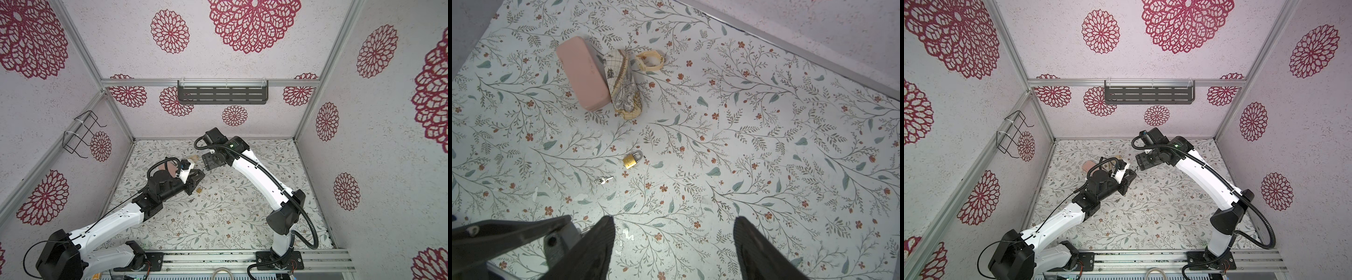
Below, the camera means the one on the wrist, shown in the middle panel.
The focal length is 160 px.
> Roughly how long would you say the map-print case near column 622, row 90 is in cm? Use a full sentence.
The actual length of the map-print case near column 622, row 90 is close to 16.1 centimeters.
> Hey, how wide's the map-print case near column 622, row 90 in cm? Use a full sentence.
The map-print case near column 622, row 90 has a width of 5.9 centimeters.
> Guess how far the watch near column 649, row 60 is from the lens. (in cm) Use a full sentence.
The photo places the watch near column 649, row 60 at a depth of 39.1 centimeters.
